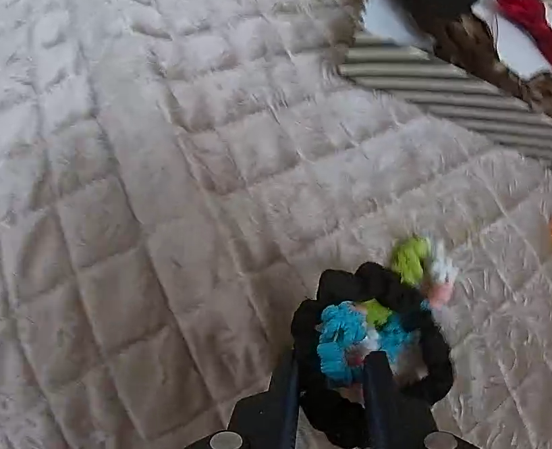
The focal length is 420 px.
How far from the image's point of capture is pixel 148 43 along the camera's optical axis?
0.206 meters

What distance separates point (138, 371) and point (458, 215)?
0.530 feet

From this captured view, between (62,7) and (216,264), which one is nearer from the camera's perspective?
(216,264)

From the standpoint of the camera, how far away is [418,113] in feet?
0.728

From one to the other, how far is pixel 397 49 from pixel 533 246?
0.420 feet

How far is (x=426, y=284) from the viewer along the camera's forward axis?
162 mm

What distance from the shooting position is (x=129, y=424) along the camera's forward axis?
13.2 centimetres

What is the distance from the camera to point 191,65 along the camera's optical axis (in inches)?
8.10

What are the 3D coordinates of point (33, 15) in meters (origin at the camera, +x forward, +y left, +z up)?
(0.211, 0.160, 0.137)

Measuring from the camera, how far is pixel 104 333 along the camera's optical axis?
14.2 centimetres

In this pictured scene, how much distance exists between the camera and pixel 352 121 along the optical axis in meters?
0.210

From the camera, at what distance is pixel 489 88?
19.1 centimetres

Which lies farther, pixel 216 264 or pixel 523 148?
pixel 523 148

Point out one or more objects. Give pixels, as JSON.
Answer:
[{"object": "black scrunchie", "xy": [422, 363]}]

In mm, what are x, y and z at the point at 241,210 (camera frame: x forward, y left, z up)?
(173, 14, 6)

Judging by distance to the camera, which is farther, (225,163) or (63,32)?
(63,32)

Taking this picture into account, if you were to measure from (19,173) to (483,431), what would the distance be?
23.5 cm

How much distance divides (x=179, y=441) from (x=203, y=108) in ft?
0.479
